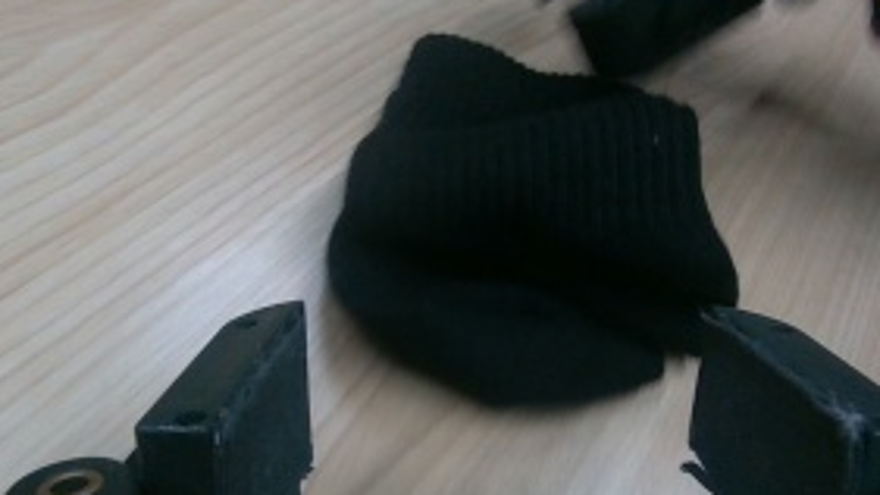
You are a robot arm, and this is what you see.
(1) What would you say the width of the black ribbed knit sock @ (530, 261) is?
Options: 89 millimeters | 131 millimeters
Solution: 89 millimeters
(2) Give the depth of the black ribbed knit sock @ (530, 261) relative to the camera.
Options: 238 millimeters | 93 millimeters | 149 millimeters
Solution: 149 millimeters
